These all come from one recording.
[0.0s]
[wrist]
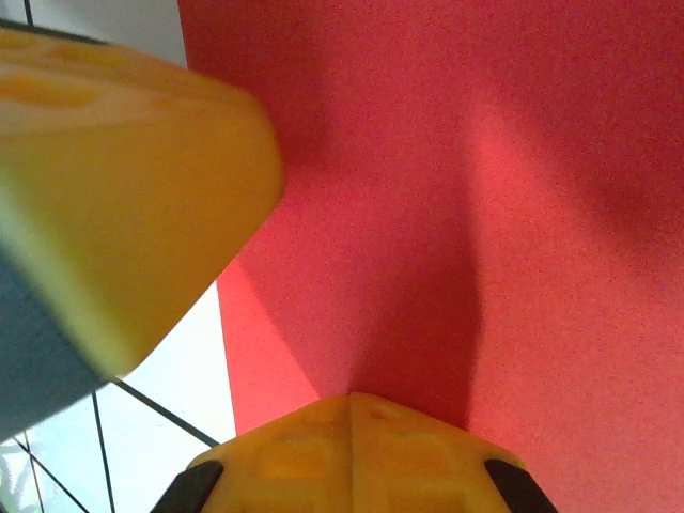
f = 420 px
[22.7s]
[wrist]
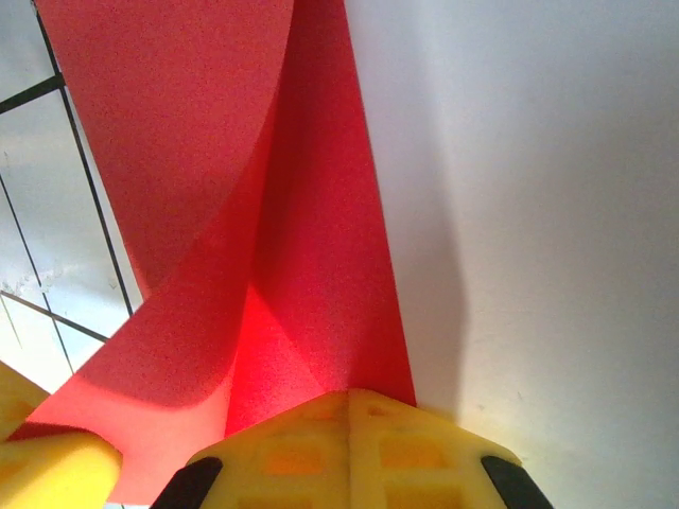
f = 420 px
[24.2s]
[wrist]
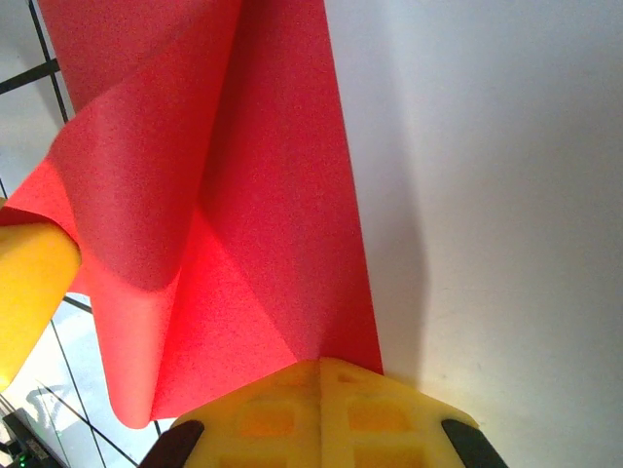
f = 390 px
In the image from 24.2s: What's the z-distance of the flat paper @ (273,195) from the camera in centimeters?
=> 8.4 cm
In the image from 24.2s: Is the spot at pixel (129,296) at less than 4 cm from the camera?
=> no
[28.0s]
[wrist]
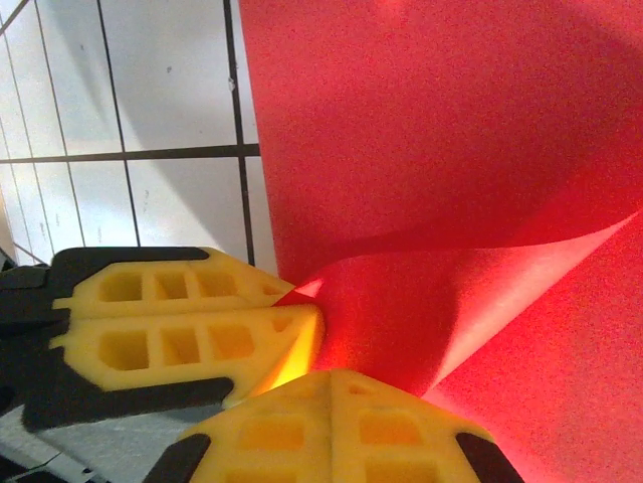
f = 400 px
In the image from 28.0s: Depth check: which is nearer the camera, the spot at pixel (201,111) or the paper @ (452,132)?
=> the paper @ (452,132)
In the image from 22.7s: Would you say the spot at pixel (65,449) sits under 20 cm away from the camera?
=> yes
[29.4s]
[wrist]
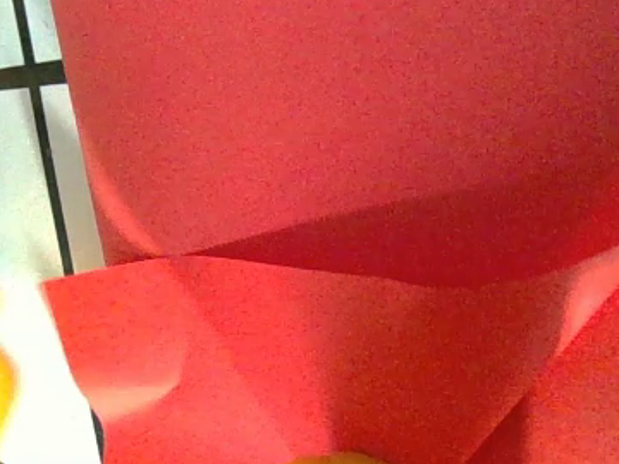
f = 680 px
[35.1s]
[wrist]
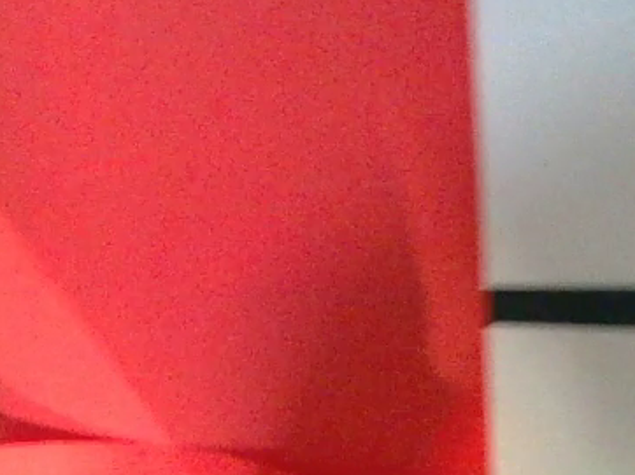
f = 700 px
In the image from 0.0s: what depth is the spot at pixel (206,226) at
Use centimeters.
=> 5.9 cm
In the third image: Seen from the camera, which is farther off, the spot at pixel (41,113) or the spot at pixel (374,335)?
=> the spot at pixel (41,113)
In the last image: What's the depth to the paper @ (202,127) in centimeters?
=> 9.3 cm
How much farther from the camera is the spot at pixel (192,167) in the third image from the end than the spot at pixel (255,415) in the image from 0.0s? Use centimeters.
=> 4.0 cm
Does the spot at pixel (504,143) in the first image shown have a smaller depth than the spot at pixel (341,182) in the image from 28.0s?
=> yes
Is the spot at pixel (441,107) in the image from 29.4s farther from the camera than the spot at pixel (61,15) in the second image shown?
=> no
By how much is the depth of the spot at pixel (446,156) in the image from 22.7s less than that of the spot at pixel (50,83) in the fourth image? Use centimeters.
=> 19.2 cm
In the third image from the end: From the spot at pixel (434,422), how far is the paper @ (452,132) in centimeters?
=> 5.5 cm
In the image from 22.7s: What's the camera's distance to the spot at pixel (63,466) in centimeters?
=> 7.8 cm
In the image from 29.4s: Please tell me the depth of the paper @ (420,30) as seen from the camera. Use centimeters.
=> 6.9 cm
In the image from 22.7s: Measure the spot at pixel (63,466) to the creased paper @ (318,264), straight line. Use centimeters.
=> 6.1 cm
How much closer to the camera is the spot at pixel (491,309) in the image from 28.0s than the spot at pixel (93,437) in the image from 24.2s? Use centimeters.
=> 17.4 cm
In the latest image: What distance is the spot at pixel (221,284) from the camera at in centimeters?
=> 9.3 cm
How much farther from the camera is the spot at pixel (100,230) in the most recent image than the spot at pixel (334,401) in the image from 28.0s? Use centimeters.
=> 3.1 cm
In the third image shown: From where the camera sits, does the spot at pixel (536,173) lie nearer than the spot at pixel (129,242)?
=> yes
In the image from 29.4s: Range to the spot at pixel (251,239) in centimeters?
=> 9.3 cm
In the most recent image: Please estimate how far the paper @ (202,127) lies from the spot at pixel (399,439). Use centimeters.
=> 4.7 cm
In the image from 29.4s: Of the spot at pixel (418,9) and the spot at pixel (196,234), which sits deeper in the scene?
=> the spot at pixel (196,234)
